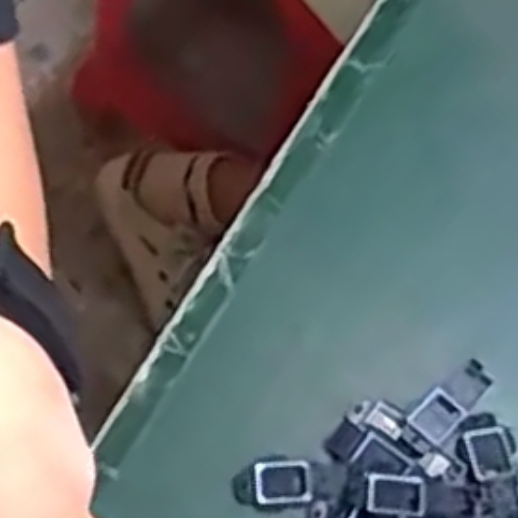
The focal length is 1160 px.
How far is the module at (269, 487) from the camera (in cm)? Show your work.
Edges: (233, 484), (316, 484)
Physical size ≈ 2.7 cm
Size in the image = 316 - 233 = 83 px
Depth = focal length · physical size / size in the image = 1160 · 2.7 / 83 = 37.7 cm
